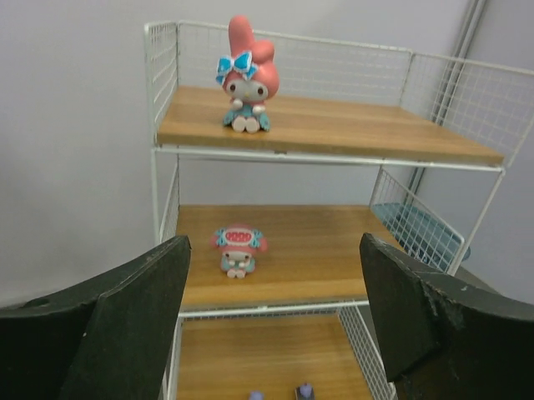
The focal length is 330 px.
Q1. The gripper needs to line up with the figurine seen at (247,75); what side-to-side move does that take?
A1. Left 1.9 centimeters.

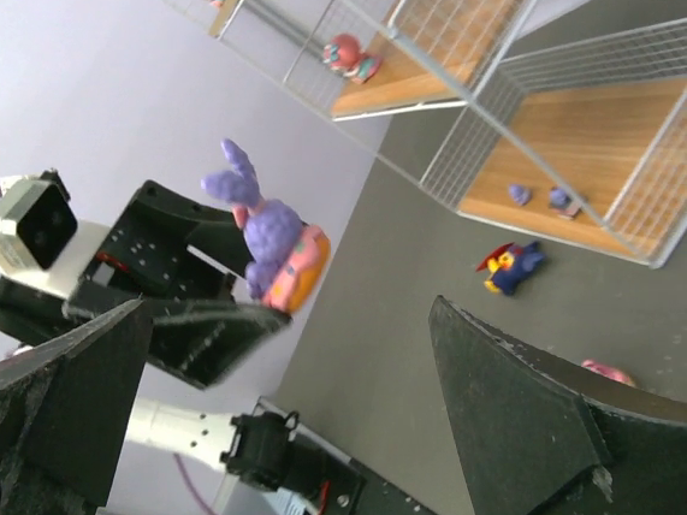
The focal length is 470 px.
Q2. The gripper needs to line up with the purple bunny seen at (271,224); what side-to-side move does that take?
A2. Left 1.2 centimeters.

